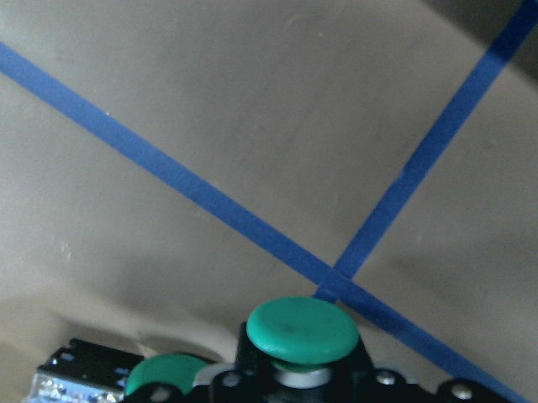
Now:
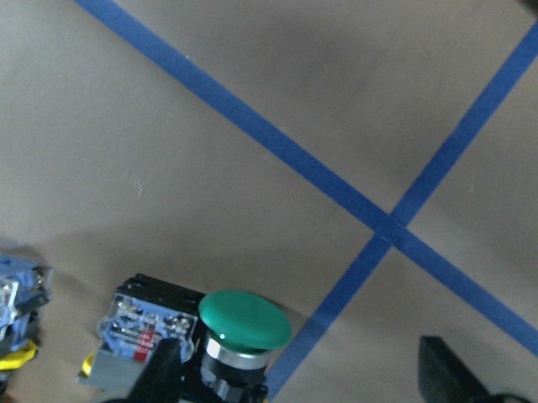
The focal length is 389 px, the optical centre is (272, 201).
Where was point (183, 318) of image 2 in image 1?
[109, 395]
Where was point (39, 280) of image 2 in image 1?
out of view
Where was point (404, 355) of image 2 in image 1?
out of view
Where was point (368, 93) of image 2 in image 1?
[303, 141]
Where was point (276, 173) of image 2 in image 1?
[210, 230]
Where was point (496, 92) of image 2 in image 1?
[443, 133]
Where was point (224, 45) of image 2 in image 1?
[145, 98]
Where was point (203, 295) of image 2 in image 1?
[142, 358]
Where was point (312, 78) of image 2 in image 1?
[242, 128]
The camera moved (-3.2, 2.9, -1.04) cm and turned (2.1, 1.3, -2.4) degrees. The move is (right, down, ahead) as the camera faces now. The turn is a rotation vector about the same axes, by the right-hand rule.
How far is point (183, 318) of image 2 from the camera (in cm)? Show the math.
Same point in image 1: (109, 395)
Lens distortion: small
Corrected for the turn = (109, 395) rotated by (-2.1, -1.3, 2.4) degrees = (87, 408)
Parallax in x = 87 − 183 = -96 px
Pixels from centre = 87 − 272 = -185 px
Depth = (focal length × move right − pixels from centre × move ahead) / parallax = (389 × (-3.2) − (-185) × (-1.04)) / (-96) = (-1244.8 − 192.4) / (-96) = -1437.2 / (-96) = 15.0 cm
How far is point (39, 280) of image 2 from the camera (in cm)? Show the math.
Same point in image 1: out of view, so can't triangulate
Estimated depth ≈ 16.5 cm
